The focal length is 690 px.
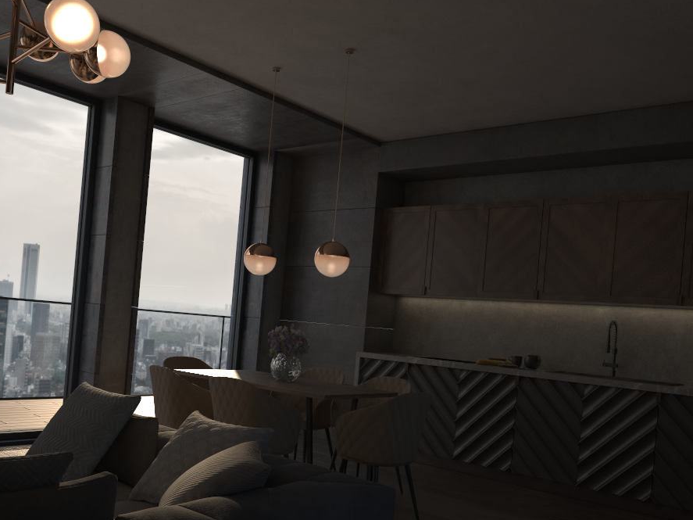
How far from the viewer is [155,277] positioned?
21.9 ft

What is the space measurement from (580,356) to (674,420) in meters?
1.16

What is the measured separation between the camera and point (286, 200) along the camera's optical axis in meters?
7.71

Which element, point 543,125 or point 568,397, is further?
point 543,125

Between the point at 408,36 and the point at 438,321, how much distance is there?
317 cm

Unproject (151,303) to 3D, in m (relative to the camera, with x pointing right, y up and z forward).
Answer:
(-1.89, -0.42, 6.63)

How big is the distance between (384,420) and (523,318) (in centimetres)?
282

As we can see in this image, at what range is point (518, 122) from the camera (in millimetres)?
6083

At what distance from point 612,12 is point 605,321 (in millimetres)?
2753

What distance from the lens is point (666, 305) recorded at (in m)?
5.31

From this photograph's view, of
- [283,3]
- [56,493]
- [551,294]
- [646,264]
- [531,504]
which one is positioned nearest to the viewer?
[56,493]

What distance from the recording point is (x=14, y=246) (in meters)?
5.61

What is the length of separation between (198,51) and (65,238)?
6.87 ft

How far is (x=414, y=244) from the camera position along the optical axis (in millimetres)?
6806

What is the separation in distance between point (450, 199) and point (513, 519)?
3.44 metres

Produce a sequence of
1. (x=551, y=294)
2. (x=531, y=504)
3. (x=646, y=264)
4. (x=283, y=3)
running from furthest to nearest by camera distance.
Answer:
(x=551, y=294) > (x=646, y=264) > (x=531, y=504) > (x=283, y=3)

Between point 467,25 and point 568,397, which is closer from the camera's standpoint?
point 467,25

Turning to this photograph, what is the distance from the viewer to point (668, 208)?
212 inches

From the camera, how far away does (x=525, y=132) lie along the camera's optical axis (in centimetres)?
607

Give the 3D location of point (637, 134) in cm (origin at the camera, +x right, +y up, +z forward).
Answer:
(224, 95, 548)

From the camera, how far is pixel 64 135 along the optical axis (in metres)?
5.97

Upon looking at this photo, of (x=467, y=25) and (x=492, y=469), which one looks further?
(x=492, y=469)

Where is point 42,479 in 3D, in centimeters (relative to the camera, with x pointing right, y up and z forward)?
(-83, -60, 182)
